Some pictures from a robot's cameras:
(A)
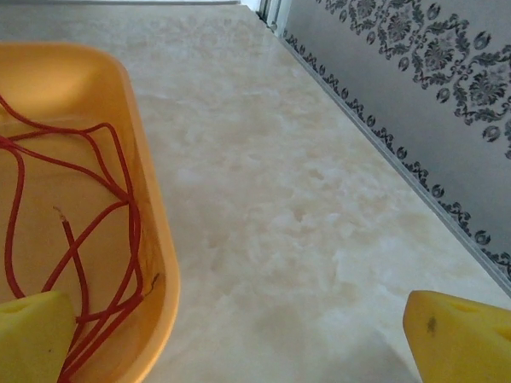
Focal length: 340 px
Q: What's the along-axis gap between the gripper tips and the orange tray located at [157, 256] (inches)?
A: approximately 2 in
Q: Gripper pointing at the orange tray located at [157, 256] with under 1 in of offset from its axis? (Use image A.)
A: no
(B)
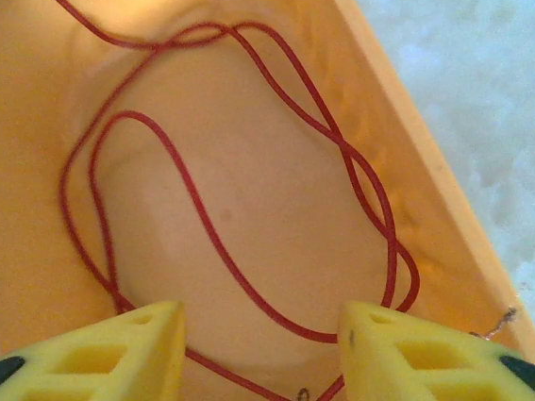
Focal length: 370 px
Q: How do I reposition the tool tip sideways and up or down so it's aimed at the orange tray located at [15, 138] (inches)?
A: 5 in left; 1 in up
